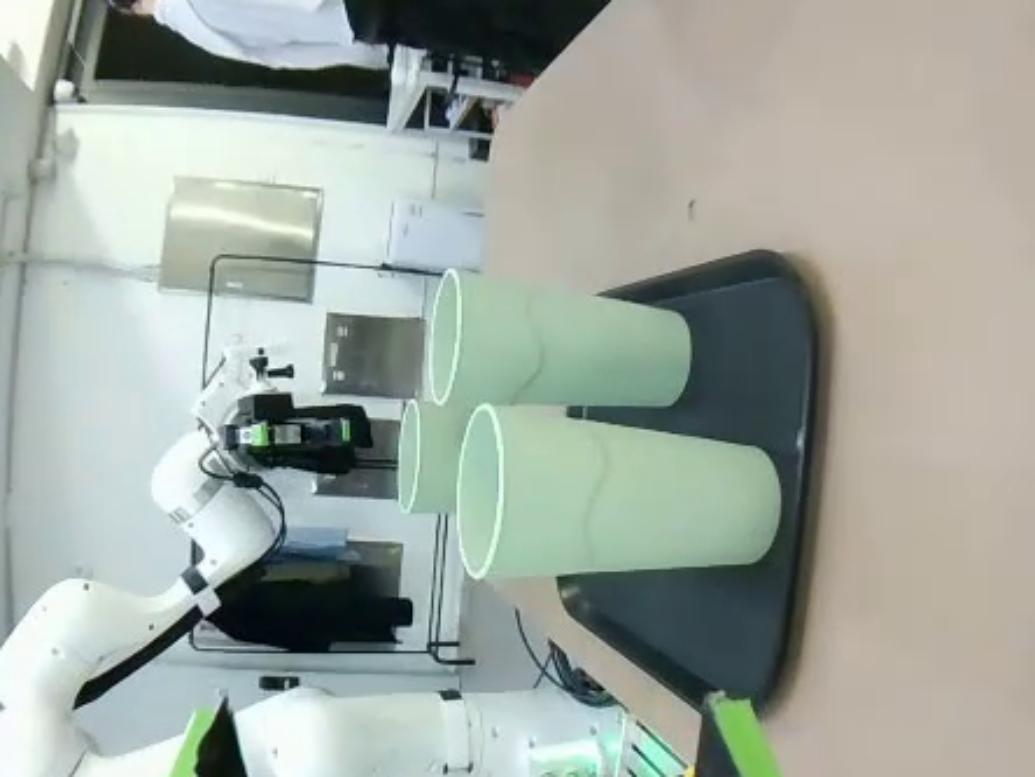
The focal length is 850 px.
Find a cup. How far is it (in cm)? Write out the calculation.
Location: (558, 493)
Opposite edges: (618, 428), (618, 570)
Size in the image = 570 - 428 = 142 px
Real size ≈ 7.0 cm
Depth = focal length · real size / size in the image = 850 · 7.0 / 142 = 41.9 cm
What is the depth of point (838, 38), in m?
0.370
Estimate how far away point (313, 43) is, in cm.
233.0
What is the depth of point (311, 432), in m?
0.916
